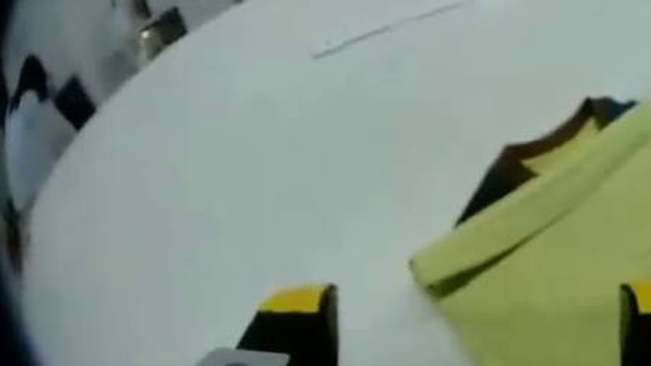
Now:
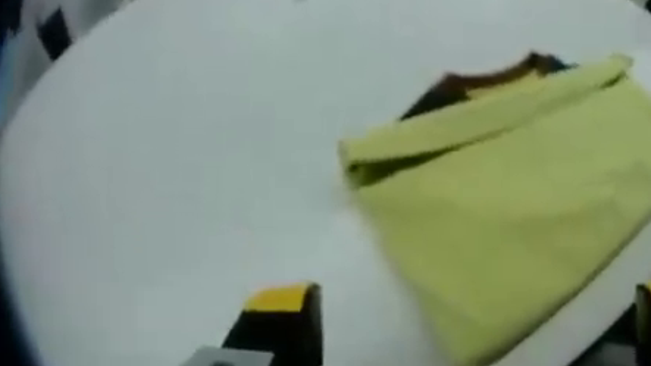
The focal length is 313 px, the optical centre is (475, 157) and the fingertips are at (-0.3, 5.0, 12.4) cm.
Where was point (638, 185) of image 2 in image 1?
out of view
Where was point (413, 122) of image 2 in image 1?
[481, 221]
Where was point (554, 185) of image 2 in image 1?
[628, 262]
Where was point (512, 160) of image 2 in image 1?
[584, 244]
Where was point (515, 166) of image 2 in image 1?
[588, 250]
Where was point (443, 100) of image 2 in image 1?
[504, 180]
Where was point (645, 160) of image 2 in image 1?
out of view
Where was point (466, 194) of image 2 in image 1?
[545, 292]
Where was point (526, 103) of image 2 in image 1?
[590, 168]
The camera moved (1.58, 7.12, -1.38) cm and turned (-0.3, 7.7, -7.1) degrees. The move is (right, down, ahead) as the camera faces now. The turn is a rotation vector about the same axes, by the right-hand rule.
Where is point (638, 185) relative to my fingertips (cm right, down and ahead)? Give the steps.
Same point in image 1: out of view, so can't triangulate
Estimated depth ≈ 25.6 cm
Right of the camera ≈ 14.8 cm
Down from the camera ≈ 2.6 cm
From the fingertips = (right, down, depth) − fingertips = (14.8, 2.6, 25.6) − (-0.3, 5.0, 12.4) = (15.1, -2.4, 13.2) cm
Would closing now pinch that exact spot? no
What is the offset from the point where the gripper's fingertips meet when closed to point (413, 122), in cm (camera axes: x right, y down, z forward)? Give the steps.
Same point in image 1: (481, 221)
Lens distortion: small
With the camera's turn undone = (481, 221) rotated by (0.3, -7.7, 7.1) degrees = (431, 217)
Disparity in y = 217 − 122 = 95 px
Pixels from centre = 217 − 157 = 60 px
Depth = (focal length × move down − pixels from centre × move ahead) / disparity = (313 × 7.12 − 60 × (-1.38)) / 95 = (2228.56 − (-82.8)) / 95 = 2311.36 / 95 = 24.3 cm
Right of the camera = (x − centre x) × depth / focal length = (413 − 475) × 24.3 / 313 = -4.8 cm
Down from the camera = (y − centre y) × depth / focal length = (122 − 157) × 24.3 / 313 = -2.7 cm
From the fingertips = (right, down, depth) − fingertips = (-4.8, -2.7, 24.3) − (-0.3, 5.0, 12.4) = (-4.5, -7.7, 11.9) cm
Would closing now pinch that exact spot? no
